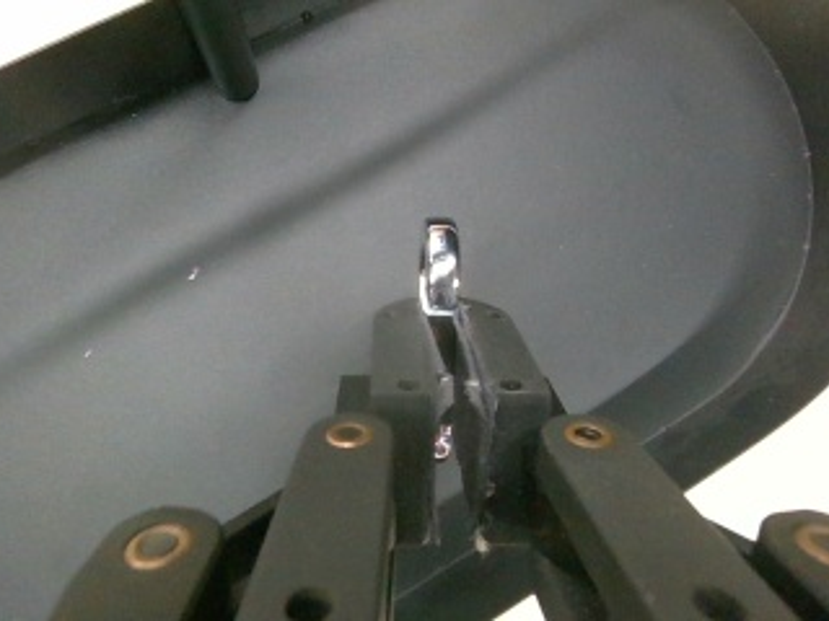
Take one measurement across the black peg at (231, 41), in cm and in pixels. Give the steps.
Actual size ≈ 1.1 cm
Opposite edges: (204, 54), (246, 35)
Apparent size = √((246 - 204)² + (54 - 35)²) = 46 px
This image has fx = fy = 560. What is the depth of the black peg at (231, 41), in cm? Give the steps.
Depth = focal length × actual size / apparent size = 560 × 1.1 / 46 = 13.4 cm
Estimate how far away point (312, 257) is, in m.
0.150
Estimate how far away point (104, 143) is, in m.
0.145
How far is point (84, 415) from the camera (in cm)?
14.1
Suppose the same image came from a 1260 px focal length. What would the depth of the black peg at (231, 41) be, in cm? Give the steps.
Depth = focal length × actual size / apparent size = 1260 × 1.1 / 46 = 30.1 cm
